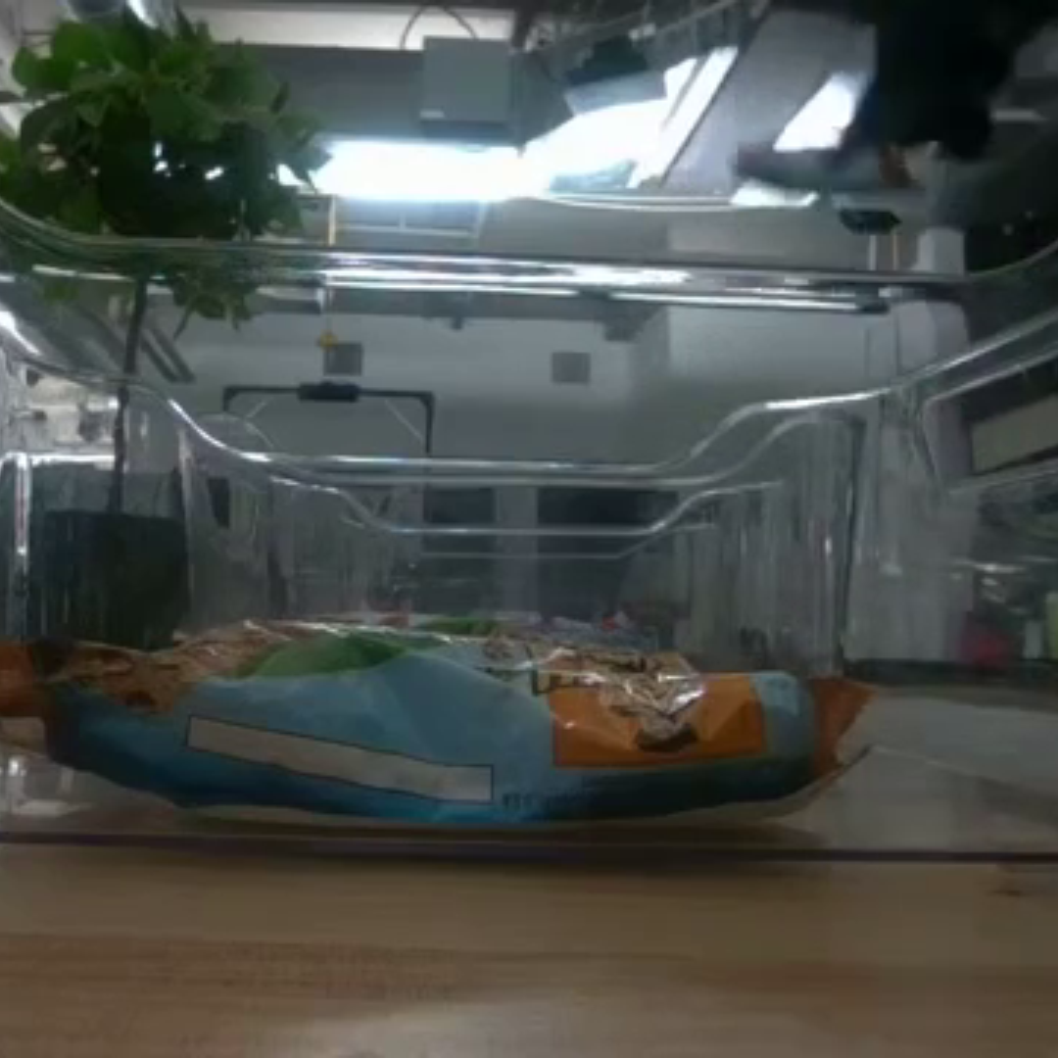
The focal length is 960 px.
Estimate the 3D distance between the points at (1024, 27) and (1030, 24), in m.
0.004
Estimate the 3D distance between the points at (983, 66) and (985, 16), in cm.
8.8
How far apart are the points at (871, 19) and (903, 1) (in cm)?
3.0
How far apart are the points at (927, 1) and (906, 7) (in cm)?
7.4
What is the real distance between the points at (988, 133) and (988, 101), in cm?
1.9
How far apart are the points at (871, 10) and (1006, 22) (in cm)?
8.8
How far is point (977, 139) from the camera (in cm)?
57.8
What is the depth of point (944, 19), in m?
0.50
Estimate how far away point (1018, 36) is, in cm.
51.4
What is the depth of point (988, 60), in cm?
53.8
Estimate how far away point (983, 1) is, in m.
0.46
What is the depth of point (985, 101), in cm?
57.5
